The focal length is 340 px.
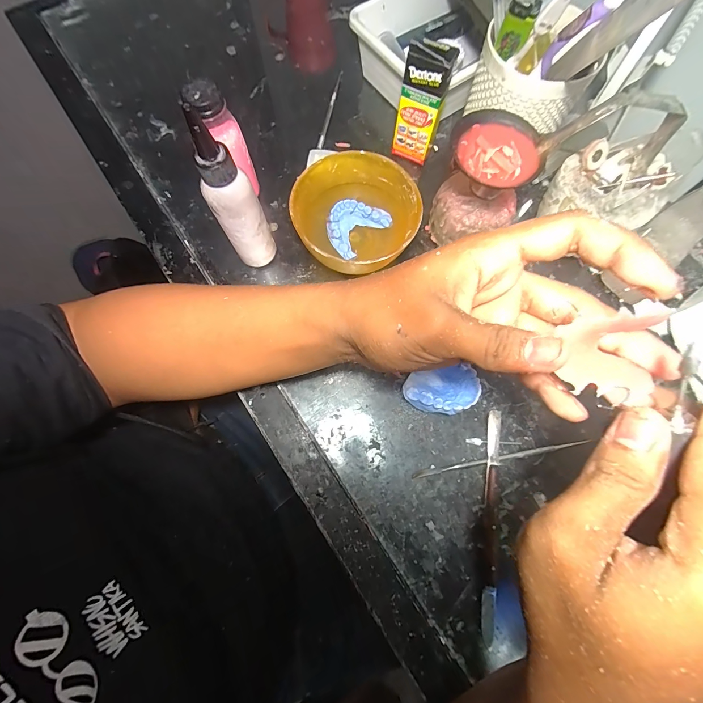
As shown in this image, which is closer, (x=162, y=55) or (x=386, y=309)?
(x=386, y=309)

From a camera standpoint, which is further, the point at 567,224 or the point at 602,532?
the point at 567,224

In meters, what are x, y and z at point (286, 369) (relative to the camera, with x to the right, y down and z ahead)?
(-0.048, 0.013, 0.245)

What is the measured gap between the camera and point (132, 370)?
26.2 cm

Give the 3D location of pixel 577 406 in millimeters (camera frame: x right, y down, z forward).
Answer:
(115, 28, 172)

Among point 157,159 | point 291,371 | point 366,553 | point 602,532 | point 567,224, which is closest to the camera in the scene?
point 602,532

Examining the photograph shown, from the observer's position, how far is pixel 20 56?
539 millimetres

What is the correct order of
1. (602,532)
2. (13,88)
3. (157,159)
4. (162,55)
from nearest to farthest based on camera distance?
1. (602,532)
2. (157,159)
3. (162,55)
4. (13,88)

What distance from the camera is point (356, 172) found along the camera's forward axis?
31.4 centimetres

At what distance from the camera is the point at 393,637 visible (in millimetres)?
258

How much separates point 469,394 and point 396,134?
28.0 cm

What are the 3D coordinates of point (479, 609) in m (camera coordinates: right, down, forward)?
(0.099, 0.200, 0.261)

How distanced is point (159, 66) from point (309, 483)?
0.512m

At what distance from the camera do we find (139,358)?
0.838 feet

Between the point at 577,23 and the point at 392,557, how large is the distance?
0.415 m

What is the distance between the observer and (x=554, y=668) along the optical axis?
0.136 m

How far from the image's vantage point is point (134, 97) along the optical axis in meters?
0.394

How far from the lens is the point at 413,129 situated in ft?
1.118

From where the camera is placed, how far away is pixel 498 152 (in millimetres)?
253

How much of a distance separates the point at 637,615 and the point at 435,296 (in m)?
0.137

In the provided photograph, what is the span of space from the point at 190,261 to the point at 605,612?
0.385 meters

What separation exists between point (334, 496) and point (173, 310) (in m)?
0.195
